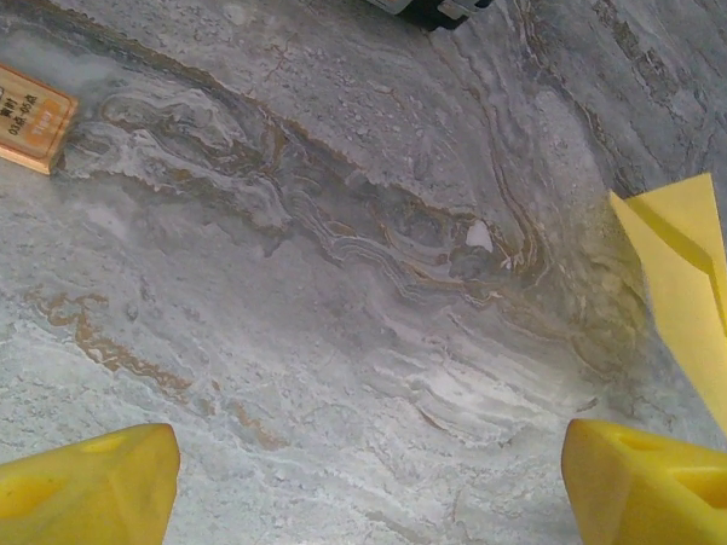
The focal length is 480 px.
Which one is closer up, point [669, 364] or point [286, 280]?
a) point [286, 280]
b) point [669, 364]
a)
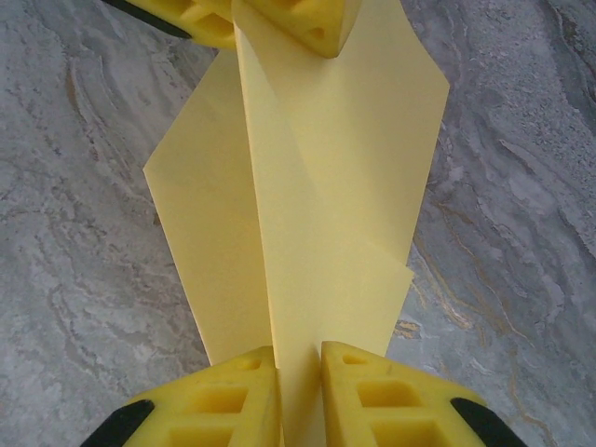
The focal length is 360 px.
Which one is closer up, point [389, 196] or point [495, 50]?
a) point [389, 196]
b) point [495, 50]
a)
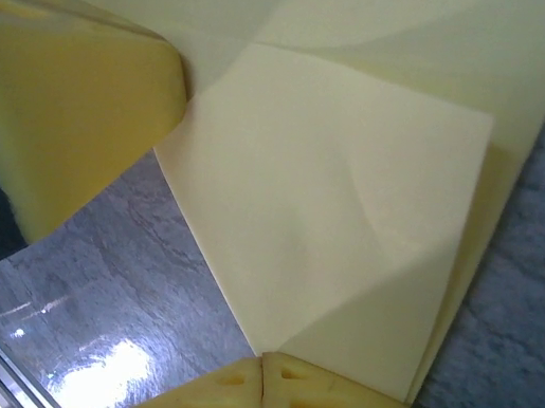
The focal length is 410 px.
Which one is closer up, point [145, 60] or point [60, 234]?
a) point [60, 234]
b) point [145, 60]
b)
